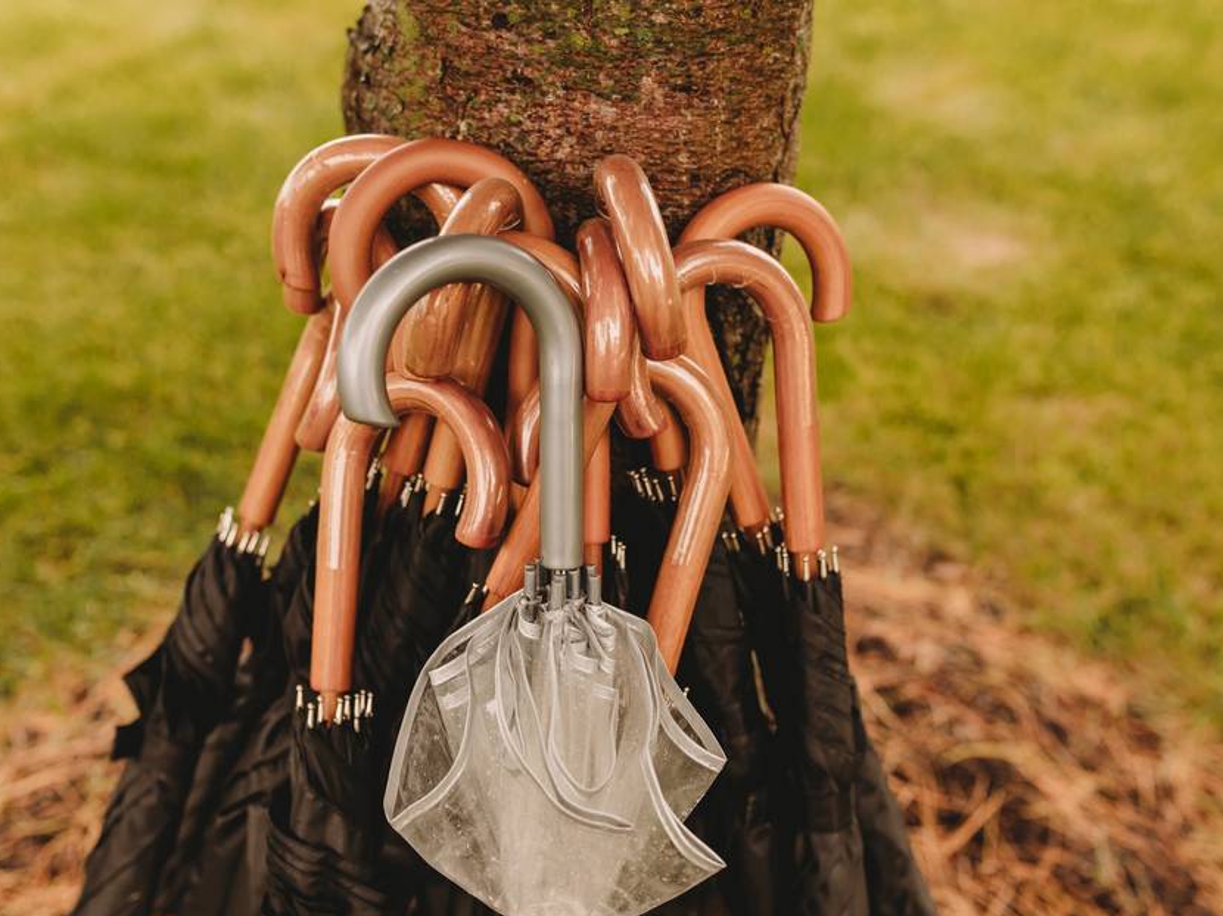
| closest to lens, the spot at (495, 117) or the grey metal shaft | the grey metal shaft |
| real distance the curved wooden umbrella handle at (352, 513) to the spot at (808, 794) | 27.7 cm |
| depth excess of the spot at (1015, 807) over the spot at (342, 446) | 33.5 cm |
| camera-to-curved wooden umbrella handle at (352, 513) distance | 74.4 cm |
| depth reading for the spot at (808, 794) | 80.9 cm |
